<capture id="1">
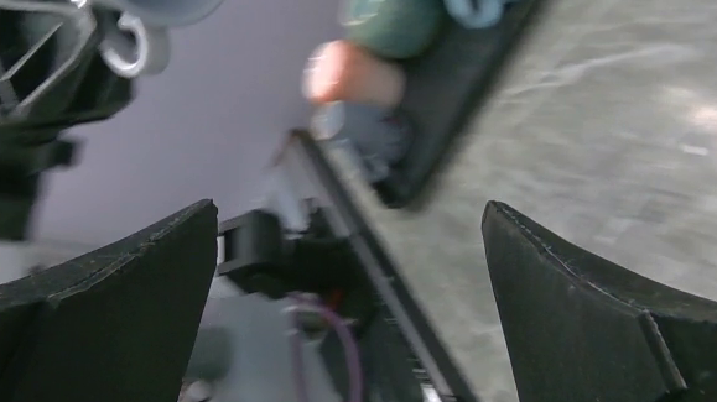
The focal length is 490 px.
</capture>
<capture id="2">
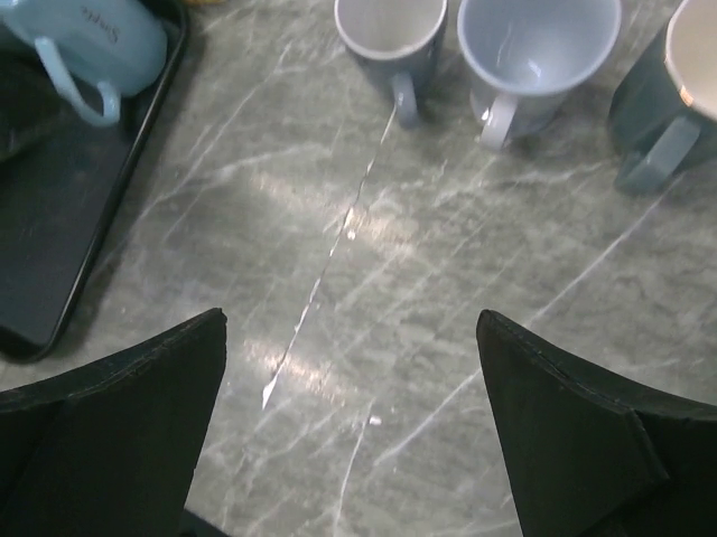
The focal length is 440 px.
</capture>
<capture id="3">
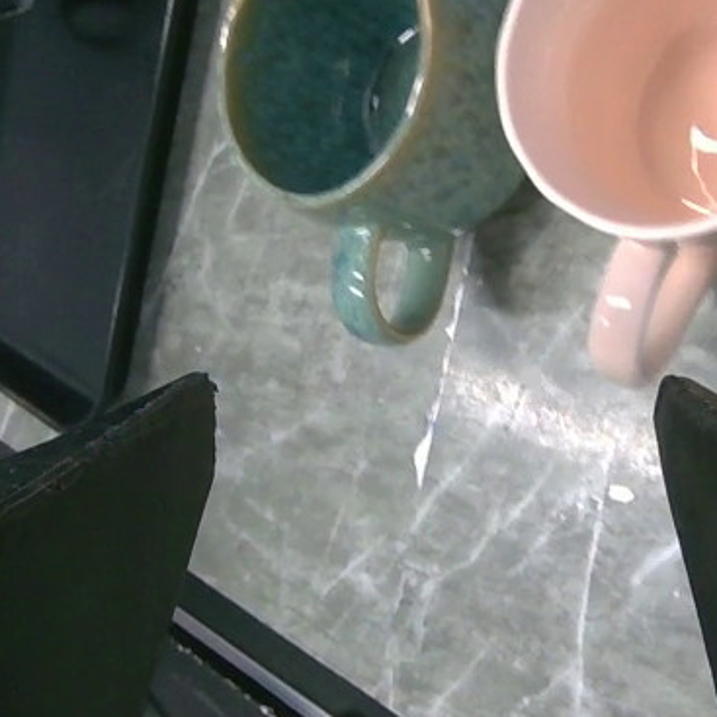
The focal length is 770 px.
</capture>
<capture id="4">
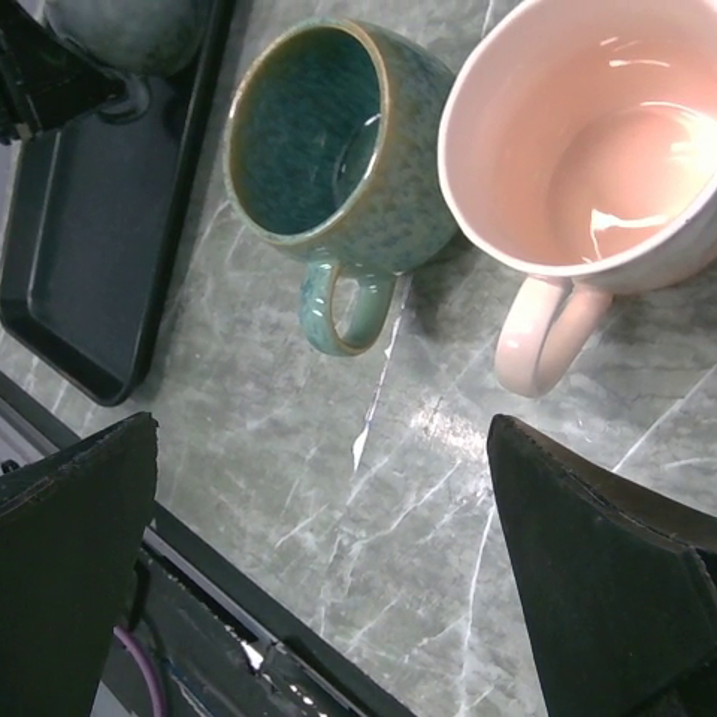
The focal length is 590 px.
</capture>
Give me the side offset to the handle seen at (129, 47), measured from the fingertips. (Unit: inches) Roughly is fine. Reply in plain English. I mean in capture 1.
4 inches left to line up with the handle seen at (129, 47).

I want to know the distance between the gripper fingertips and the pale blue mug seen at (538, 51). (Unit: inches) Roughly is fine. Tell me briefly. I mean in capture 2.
approx 10 inches

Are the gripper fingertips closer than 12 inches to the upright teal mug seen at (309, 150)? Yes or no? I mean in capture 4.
Yes

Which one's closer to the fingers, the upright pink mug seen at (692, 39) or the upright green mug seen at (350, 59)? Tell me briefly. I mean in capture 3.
The upright pink mug is nearest.

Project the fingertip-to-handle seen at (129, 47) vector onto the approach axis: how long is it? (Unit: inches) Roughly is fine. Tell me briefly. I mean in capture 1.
4 inches more.

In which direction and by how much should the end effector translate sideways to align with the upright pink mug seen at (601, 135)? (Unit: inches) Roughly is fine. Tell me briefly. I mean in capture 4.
Should be 4 inches right.

